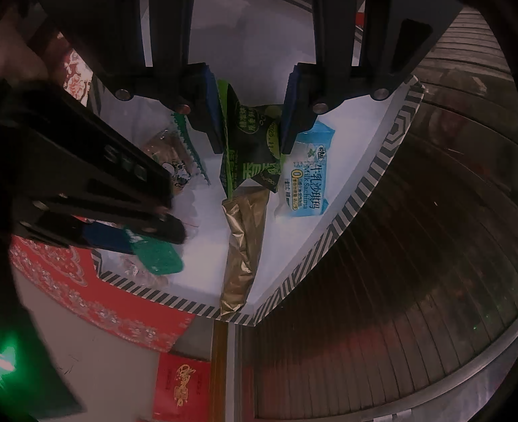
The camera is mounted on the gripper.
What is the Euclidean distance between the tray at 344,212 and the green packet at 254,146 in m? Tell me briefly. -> 0.104 meters
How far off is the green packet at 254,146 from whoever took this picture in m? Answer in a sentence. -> It's about 0.101 meters away.
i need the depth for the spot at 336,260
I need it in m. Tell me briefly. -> Looks like 0.374 meters.
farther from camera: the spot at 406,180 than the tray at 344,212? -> Yes.
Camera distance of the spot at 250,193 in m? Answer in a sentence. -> The camera is 0.164 meters from the spot at 250,193.
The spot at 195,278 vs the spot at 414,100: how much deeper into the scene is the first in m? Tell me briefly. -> By about 0.134 meters.
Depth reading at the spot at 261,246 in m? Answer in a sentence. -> It's roughly 0.187 meters from the lens.
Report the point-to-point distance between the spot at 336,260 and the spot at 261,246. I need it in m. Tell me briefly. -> About 0.249 meters apart.
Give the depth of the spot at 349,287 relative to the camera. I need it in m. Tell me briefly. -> Around 0.314 meters.
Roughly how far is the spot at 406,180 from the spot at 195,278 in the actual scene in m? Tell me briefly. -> 0.349 meters or so.
